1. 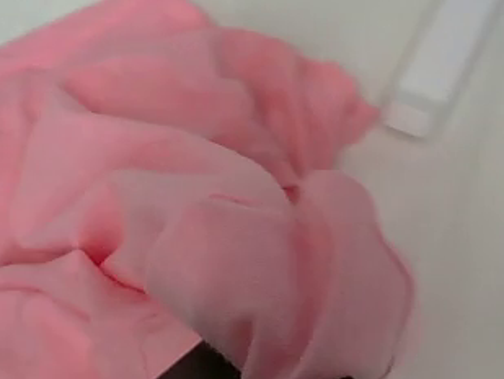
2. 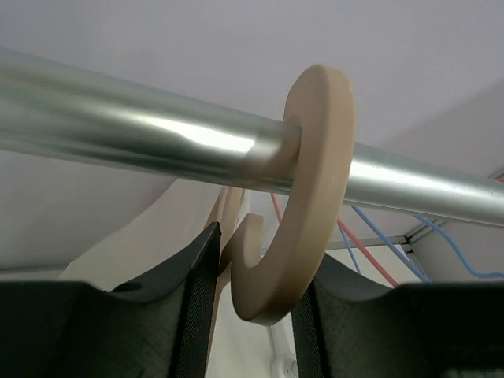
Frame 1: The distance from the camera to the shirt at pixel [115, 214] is 0.314 m.
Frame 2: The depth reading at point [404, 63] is 0.373 m.
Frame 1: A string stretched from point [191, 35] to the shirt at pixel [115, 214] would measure 0.127 m.
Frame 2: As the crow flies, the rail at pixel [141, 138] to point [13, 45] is 0.255 m.
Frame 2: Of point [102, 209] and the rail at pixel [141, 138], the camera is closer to the rail at pixel [141, 138].
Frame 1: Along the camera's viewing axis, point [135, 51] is 0.379 m out.
